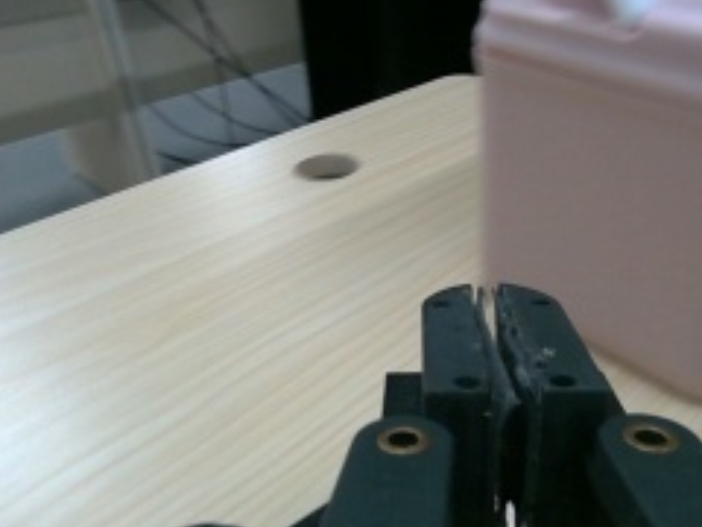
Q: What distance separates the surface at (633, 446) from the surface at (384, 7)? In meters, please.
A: 1.463 meters
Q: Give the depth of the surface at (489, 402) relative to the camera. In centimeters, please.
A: 7.3 centimeters
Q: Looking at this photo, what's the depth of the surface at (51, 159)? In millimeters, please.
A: 2073 millimeters
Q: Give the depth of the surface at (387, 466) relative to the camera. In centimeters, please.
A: 6.3 centimeters
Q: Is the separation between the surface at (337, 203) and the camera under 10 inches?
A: No
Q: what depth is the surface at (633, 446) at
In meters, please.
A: 0.063 meters
